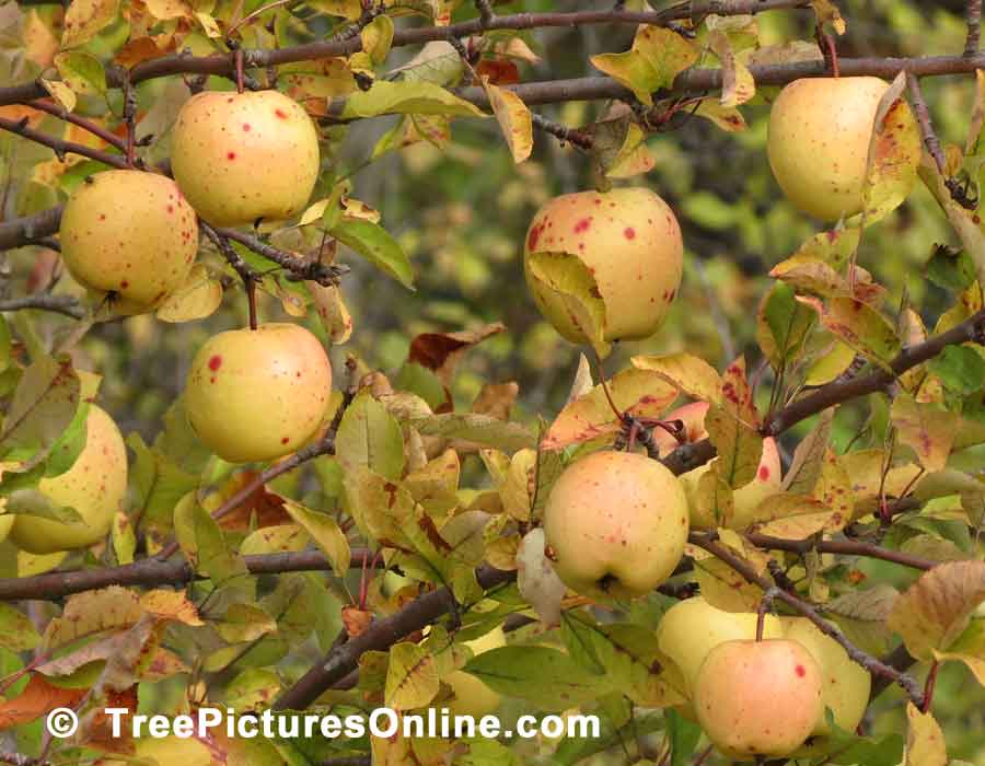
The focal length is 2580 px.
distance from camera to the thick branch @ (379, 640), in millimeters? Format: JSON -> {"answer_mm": 1186}
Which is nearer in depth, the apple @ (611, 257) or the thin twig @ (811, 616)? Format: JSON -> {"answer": "thin twig"}
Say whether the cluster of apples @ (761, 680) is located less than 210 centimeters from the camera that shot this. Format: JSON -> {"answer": true}
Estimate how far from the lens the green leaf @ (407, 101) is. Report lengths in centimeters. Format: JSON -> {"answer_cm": 122.9}
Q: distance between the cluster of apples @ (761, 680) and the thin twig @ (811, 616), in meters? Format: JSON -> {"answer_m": 0.039}
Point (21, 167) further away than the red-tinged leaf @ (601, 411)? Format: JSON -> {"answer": true}
